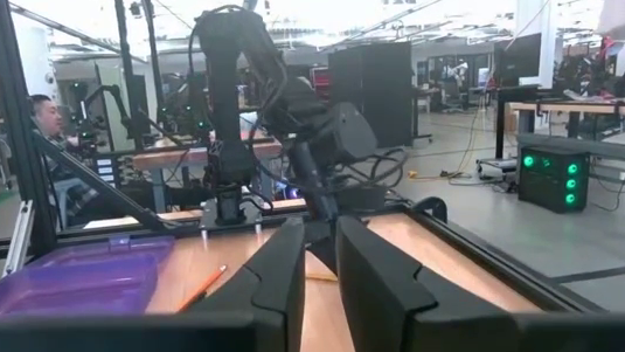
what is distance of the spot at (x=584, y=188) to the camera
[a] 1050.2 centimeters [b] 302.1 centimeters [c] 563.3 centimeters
b
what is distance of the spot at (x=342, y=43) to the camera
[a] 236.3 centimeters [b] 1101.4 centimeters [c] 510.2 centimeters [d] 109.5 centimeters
c
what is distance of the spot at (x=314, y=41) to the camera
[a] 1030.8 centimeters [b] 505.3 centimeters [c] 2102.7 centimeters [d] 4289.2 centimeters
b
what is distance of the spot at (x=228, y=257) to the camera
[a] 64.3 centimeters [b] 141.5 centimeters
a
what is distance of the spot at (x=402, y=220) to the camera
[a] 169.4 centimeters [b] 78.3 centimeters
b
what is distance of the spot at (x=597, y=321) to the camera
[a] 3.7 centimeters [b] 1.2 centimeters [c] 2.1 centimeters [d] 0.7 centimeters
a
